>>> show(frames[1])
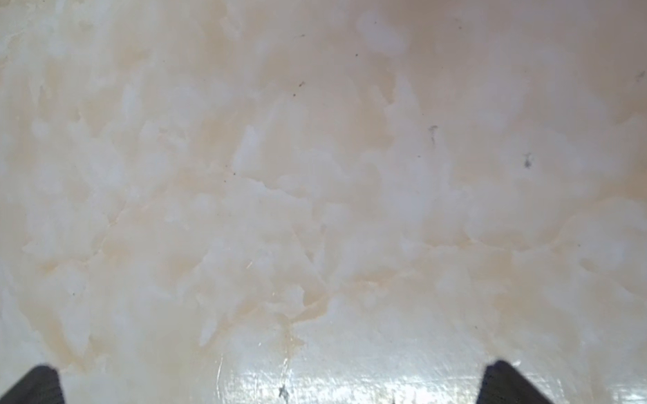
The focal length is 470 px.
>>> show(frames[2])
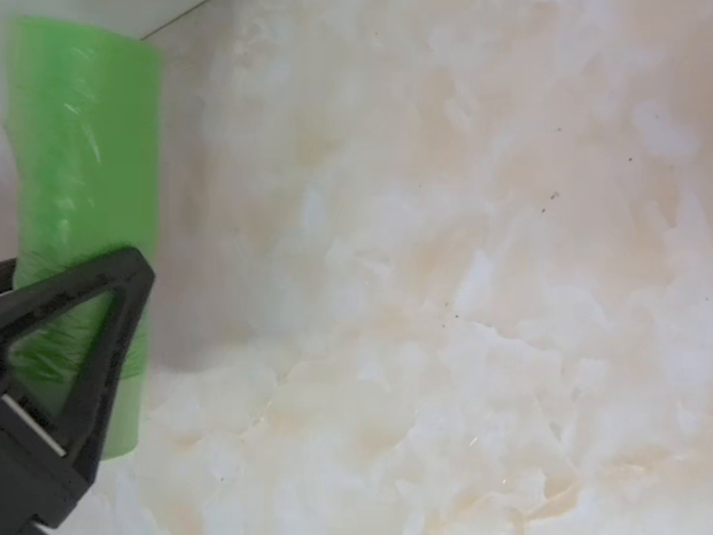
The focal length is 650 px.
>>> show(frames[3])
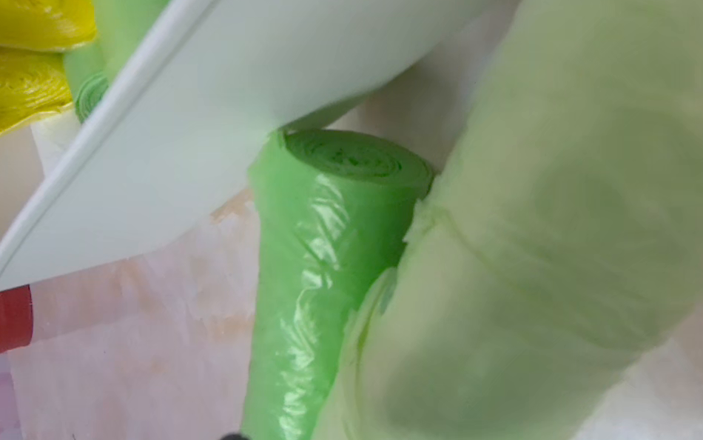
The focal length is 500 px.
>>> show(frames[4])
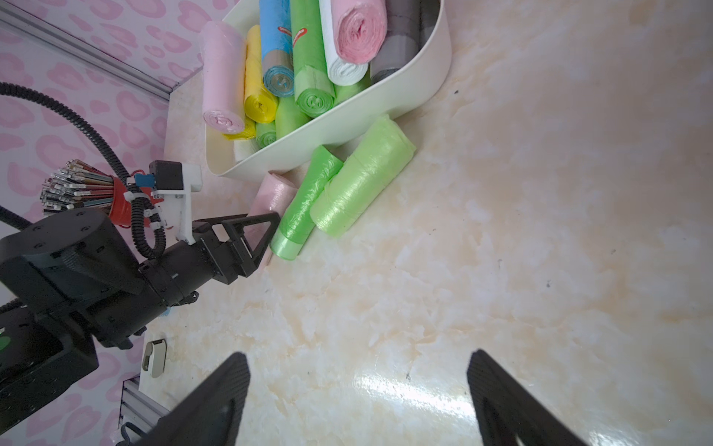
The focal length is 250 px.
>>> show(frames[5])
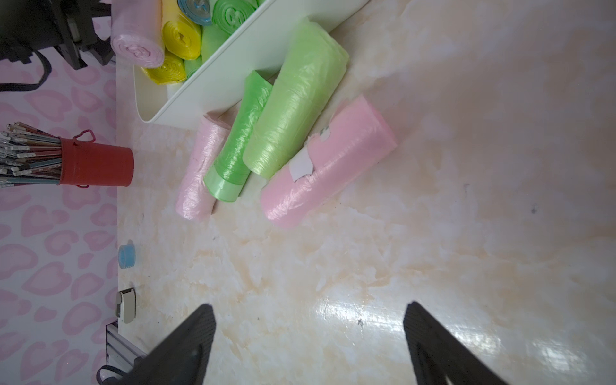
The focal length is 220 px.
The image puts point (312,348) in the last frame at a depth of 9.3 in.
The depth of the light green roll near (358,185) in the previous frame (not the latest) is 10.8 in.
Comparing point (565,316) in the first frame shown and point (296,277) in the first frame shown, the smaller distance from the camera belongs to point (565,316) in the first frame shown.
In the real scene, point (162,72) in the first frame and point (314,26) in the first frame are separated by 3.7 in, point to point.
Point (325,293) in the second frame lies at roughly 11.5 in from the camera.
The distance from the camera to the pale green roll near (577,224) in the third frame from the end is 2.7 in.
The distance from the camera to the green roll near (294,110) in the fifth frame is 7.9 in.
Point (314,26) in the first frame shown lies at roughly 8.8 in from the camera.
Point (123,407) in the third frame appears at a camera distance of 14.8 in.
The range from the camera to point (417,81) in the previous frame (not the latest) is 9.5 in.
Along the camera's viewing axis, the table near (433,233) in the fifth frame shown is 6.9 in out.
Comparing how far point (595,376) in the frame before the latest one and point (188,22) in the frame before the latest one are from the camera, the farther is point (188,22) in the frame before the latest one.
